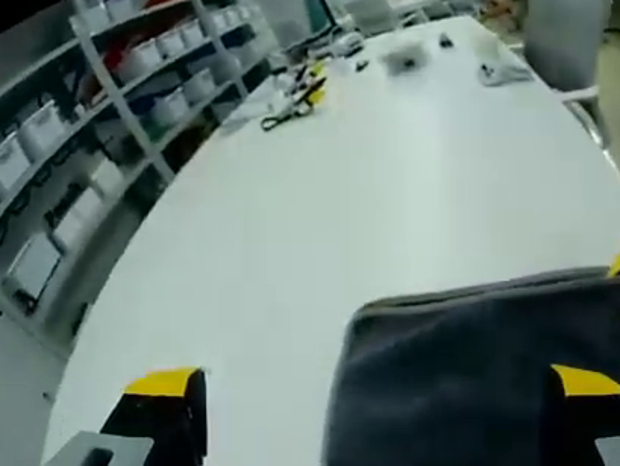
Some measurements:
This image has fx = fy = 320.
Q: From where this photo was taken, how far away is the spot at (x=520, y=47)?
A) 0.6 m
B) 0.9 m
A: B
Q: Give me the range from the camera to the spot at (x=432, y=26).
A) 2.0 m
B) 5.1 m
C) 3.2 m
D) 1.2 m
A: D
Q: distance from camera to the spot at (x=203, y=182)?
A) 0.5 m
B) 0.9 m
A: B
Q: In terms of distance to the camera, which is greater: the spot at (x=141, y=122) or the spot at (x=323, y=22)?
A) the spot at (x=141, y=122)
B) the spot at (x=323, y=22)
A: A
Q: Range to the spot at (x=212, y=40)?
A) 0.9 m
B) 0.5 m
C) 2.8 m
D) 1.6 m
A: C
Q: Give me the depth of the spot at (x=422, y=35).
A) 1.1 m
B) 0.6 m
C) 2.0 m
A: A
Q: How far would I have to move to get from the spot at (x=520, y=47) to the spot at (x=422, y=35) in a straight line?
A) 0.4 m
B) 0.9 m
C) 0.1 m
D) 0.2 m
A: A
